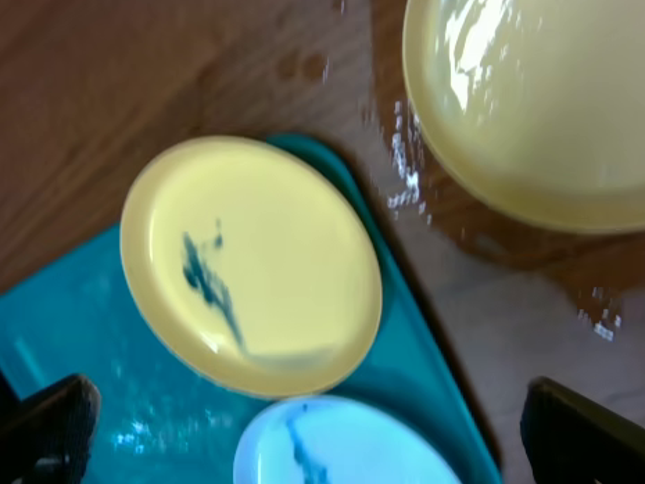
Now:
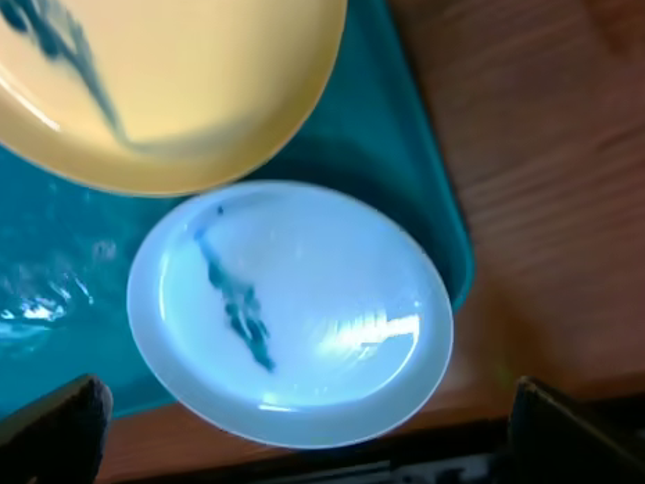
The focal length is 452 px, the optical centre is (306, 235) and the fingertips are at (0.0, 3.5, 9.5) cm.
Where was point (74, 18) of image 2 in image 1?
[224, 285]
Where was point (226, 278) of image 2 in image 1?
[307, 458]
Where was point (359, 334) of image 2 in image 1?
out of view
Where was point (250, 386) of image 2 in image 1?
out of view
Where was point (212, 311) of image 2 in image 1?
[295, 481]
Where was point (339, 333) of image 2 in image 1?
out of view
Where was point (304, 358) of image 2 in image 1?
out of view
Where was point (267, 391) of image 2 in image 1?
out of view
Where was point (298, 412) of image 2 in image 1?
out of view
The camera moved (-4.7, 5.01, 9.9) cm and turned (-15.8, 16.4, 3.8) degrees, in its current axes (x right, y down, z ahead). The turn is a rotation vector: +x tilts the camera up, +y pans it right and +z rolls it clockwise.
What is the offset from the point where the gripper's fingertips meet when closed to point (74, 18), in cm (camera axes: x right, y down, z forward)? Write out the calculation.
Match in image 1: (224, 285)
Lens distortion: small
Corrected for the turn = (224, 285) rotated by (15.8, -16.4, -3.8) degrees = (77, 168)
Shift in y = 168 − 18 = 150 px
Pixels from centre = 168 − 235 = -67 px
Depth = (focal length × move down − pixels from centre × move ahead) ÷ shift = (452 × 5.01 − (-67) × 9.9) ÷ 150 = (2264.52 − (-663.3)) ÷ 150 = 2927.82 ÷ 150 = 19.5 cm
Right of the camera ≈ -10.2 cm
Down from the camera ≈ -9.5 cm
Offset = (right, down, depth) − fingertips = (-10.2, -9.5, 19.5) − (0.0, 3.5, 9.5) = (-10.2, -13.0, 10.0) cm
Would the fingertips close on that exact spot? no
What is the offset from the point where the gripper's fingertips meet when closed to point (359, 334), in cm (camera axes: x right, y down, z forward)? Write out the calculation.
Match in image 1: out of view, so can't triangulate
Estimated depth ≈ 27.2 cm
Right of the camera = (x − centre x) × depth ÷ focal length = (359 − 306) × 27.2 ÷ 452 = 3.2 cm
Down from the camera = (y − centre y) × depth ÷ focal length = (334 − 235) × 27.2 ÷ 452 = 6.0 cm
Offset = (right, down, depth) − fingertips = (3.2, 6.0, 27.2) − (0.0, 3.5, 9.5) = (3.2, 2.5, 17.7) cm
Would the fingertips close on that exact spot? no
